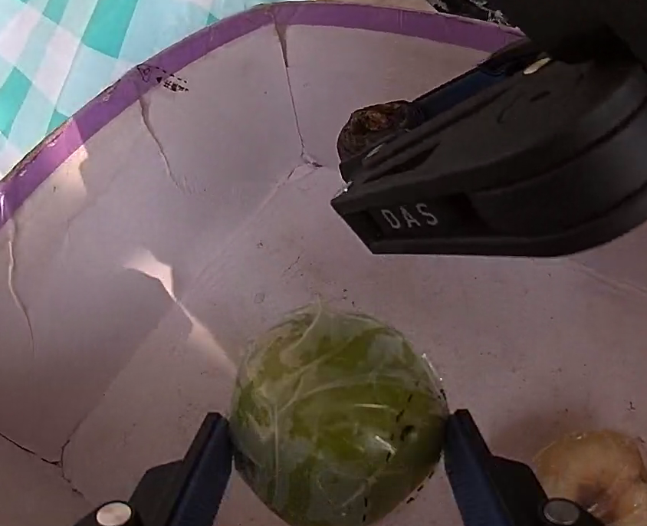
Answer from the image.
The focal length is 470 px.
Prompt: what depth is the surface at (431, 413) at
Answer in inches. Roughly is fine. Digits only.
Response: 4

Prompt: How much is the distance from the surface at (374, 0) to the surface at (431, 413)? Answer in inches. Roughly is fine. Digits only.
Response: 39

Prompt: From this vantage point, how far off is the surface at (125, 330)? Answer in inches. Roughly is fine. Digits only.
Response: 9

